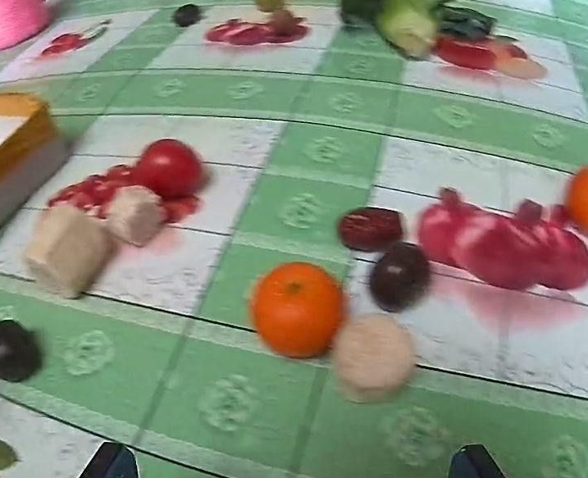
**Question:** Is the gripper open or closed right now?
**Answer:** Open, tips wide apart

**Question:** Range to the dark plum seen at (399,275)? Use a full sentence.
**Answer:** The z-distance from the camera to the dark plum seen at (399,275) is 187 millimeters.

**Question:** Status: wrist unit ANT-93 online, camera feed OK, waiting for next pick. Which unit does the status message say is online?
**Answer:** Wrist unit ANT-93

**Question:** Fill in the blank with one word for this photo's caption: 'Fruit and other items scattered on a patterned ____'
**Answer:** tablecloth

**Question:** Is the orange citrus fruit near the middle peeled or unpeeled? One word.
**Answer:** Unpeeled

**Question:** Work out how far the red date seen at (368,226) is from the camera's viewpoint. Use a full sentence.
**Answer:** The scene depth at the red date seen at (368,226) is 214 millimeters.

